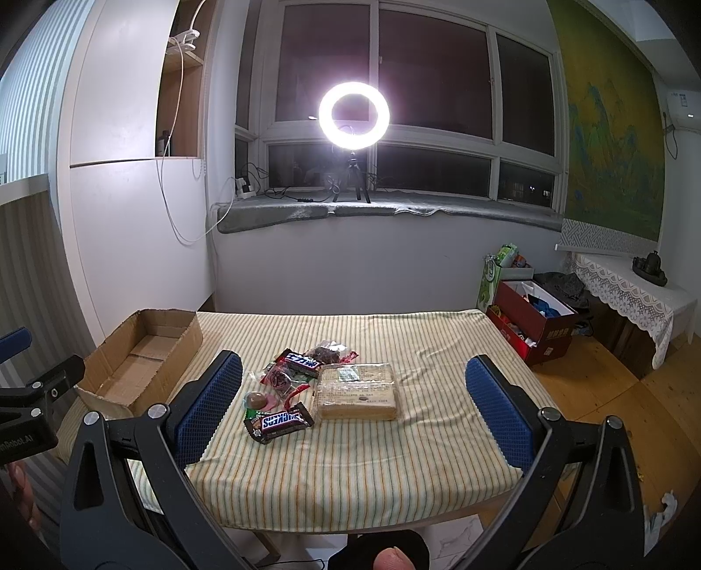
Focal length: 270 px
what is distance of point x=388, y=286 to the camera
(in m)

1.033 m.

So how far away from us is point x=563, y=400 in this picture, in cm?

55.6 cm.

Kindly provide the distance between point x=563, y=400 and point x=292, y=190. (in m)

1.656 m.

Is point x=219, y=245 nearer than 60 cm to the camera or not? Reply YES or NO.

NO.

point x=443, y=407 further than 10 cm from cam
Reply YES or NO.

YES.

